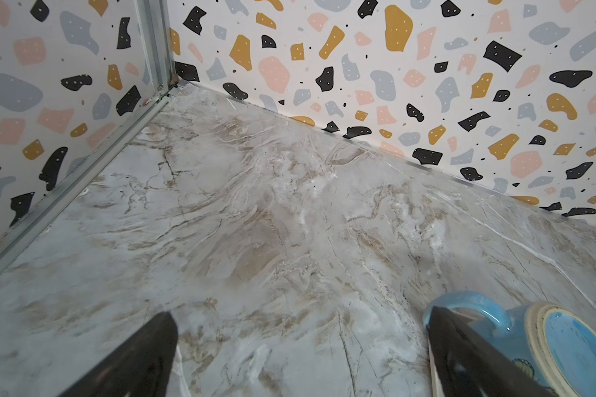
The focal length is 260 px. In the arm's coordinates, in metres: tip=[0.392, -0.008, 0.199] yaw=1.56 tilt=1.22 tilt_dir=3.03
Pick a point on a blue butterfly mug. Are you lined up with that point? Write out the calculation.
Blue butterfly mug: pixel (571, 344)
Spot straight below the gripper: (250, 384)
Error right in the picture: about 0.246 m
Error up in the picture: about 0.020 m
Picture right, in the arm's axes = (cos(yaw), sin(yaw)) = (cos(1.56), sin(1.56)) = (0.011, 1.000)
Picture up, in the arm's axes = (-sin(yaw), cos(yaw)) = (-1.000, 0.011)
Move = error right * picture right + error up * picture up = 0.246 * (0.011, 1.000) + 0.020 * (-1.000, 0.011) = (-0.017, 0.246) m
Goal = tip + move = (0.392, -0.008) + (-0.017, 0.246) = (0.375, 0.238) m
Length of the move = sqrt((-0.017)^2 + 0.246^2) = 0.247 m
Lined up (within 0.02 m)? 0.247 >= 0.02, so no
